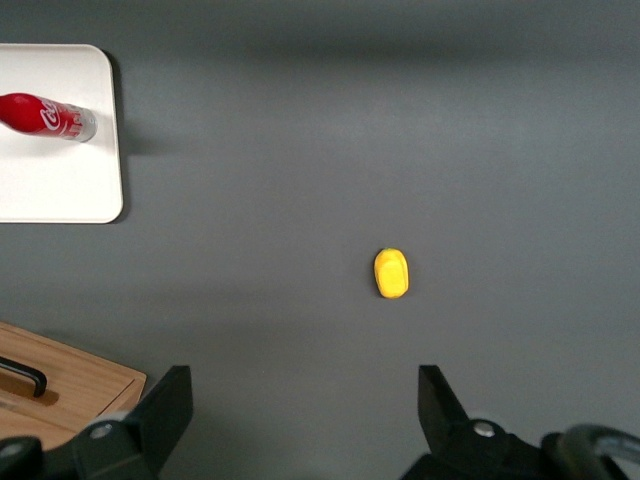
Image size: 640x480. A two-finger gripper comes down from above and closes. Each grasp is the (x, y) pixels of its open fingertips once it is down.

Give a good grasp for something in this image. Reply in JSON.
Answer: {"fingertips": [[368, 271], [410, 270]]}

